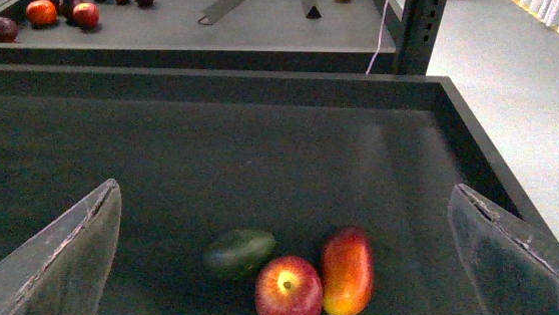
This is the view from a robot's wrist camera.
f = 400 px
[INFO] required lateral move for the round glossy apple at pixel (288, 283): right
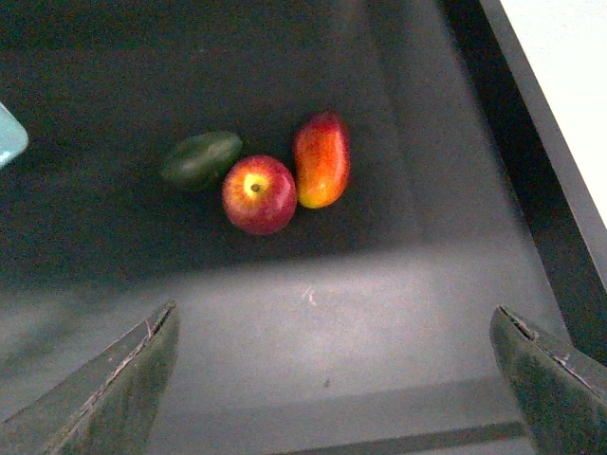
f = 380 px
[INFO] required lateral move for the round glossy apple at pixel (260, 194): left
